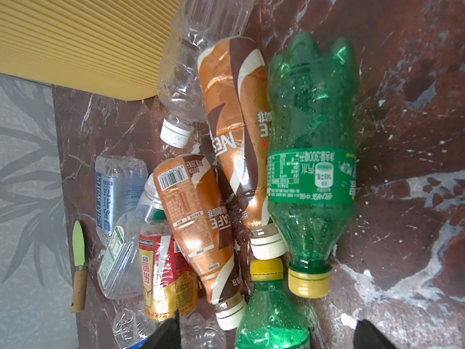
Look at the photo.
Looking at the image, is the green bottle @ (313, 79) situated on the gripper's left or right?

right

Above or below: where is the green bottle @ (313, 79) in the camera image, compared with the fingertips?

above

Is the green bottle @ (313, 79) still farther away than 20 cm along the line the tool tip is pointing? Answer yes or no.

no

